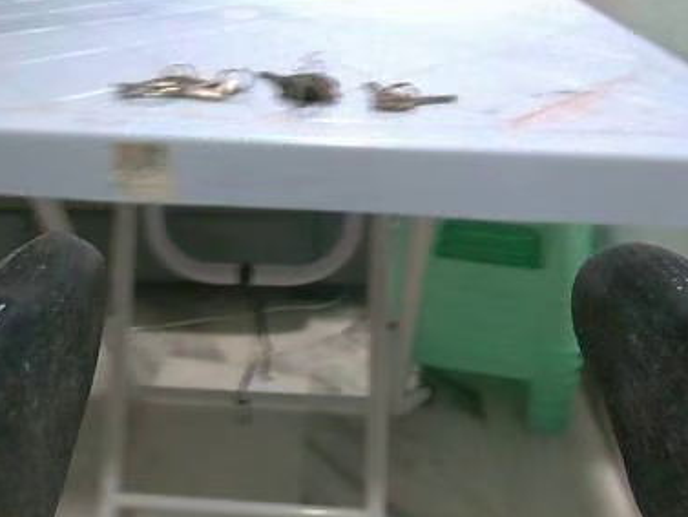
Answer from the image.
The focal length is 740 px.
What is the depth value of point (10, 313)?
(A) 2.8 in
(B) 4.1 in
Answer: A
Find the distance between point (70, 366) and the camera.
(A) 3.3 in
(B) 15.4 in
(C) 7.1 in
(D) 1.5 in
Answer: A
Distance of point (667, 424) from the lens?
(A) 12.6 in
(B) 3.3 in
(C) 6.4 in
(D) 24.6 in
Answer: B
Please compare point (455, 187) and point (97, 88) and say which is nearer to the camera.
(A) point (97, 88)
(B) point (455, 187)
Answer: B
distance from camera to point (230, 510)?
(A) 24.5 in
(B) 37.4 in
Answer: B
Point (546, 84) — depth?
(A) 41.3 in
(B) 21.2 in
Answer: B
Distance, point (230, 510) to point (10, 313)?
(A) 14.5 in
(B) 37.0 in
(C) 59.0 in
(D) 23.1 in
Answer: B
